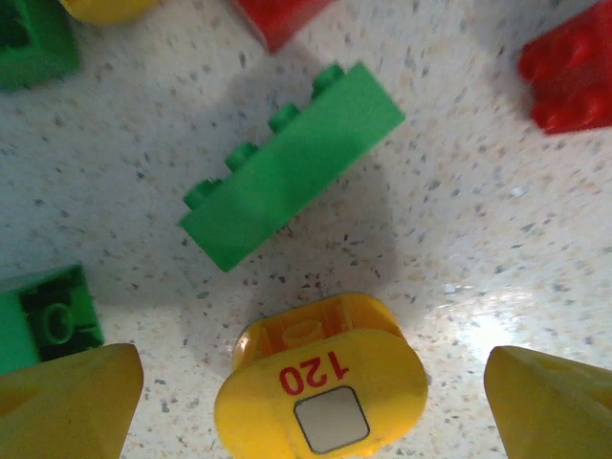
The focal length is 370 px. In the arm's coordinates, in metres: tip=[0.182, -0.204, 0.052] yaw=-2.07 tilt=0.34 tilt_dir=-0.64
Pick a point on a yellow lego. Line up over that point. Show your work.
Yellow lego: pixel (326, 382)
Where the gripper would land: (309, 345)
Offset right in the picture ~ 0.004 m
Offset up in the picture ~ -0.010 m
Picture right, in the arm's axes = (cos(yaw), sin(yaw)) = (cos(-2.07), sin(-2.07)) = (-0.479, -0.878)
Picture up, in the arm's axes = (-sin(yaw), cos(yaw)) = (0.878, -0.479)
Move = offset right * picture right + offset up * picture up = 0.004 * (-0.479, -0.878) + (-0.010) * (0.878, -0.479) = (-0.011, 0.001) m
New position = tip + move = (0.182, -0.204) + (-0.011, 0.001) = (0.171, -0.203) m
Distance to move = sqrt((-0.011)**2 + 0.001**2) = 0.011 m
Lined up before the move (within 0.02 m)? 0.011 < 0.02, so yes
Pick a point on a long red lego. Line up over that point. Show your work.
Long red lego: pixel (566, 64)
Where the gripper would land: (309, 345)
Offset right in the picture ~ 0.072 m
Offset up in the picture ~ 0.078 m
Picture right, in the arm's axes = (cos(yaw), sin(yaw)) = (cos(-2.07), sin(-2.07)) = (-0.479, -0.878)
Picture up, in the arm's axes = (-sin(yaw), cos(yaw)) = (0.878, -0.479)
Move = offset right * picture right + offset up * picture up = 0.072 * (-0.479, -0.878) + 0.078 * (0.878, -0.479) = (0.034, -0.101) m
New position = tip + move = (0.182, -0.204) + (0.034, -0.101) = (0.216, -0.305) m
Distance to move = sqrt(0.034**2 + (-0.101)**2) = 0.107 m
Lined up before the move (within 0.02 m)? 0.107 >= 0.02, so no
